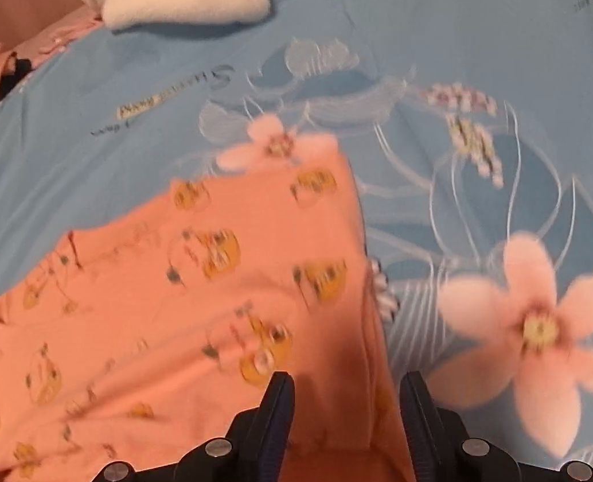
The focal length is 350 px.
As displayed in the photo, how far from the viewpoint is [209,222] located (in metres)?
0.216

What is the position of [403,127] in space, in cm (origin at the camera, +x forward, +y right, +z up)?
(22.3, 6.9, 7.8)

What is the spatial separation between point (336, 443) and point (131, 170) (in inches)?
10.88

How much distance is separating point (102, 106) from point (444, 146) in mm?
402

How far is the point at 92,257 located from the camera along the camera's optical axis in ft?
0.802

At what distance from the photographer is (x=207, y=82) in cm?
33.8

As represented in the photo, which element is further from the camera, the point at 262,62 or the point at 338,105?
the point at 262,62

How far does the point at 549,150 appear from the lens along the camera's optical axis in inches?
7.42

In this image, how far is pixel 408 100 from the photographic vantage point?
0.237 metres

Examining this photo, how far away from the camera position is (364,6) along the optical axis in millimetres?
319

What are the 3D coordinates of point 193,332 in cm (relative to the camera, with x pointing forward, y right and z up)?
(18.1, -5.6, -4.7)

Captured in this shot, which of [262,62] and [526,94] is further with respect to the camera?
[262,62]

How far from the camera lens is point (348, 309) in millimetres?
159

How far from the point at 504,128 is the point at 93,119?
435 mm

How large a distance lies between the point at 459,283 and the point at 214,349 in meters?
0.126

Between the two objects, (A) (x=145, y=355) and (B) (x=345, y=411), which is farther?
(A) (x=145, y=355)

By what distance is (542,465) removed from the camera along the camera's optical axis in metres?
0.100

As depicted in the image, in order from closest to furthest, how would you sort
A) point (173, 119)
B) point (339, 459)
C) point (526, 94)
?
1. point (339, 459)
2. point (526, 94)
3. point (173, 119)

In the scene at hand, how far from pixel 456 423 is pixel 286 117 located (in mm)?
239

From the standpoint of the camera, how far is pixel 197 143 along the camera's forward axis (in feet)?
0.926

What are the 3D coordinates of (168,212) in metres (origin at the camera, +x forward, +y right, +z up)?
(0.238, -0.090, 0.022)

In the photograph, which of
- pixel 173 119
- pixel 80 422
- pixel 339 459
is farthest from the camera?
pixel 173 119

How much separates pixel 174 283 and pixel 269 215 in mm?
69
